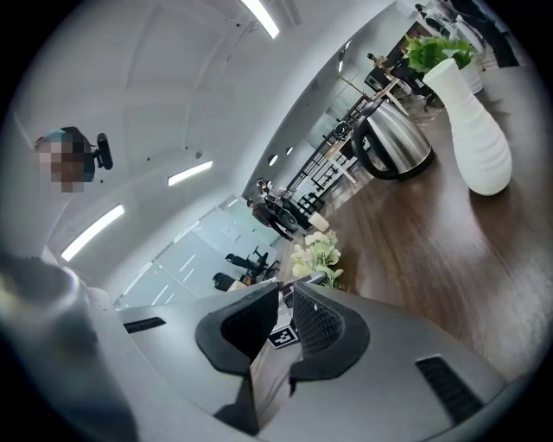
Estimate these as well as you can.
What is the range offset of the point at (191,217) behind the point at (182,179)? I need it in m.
roughly 0.9 metres
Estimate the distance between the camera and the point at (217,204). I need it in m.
roughly 3.7 metres
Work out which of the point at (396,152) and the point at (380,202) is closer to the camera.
the point at (396,152)
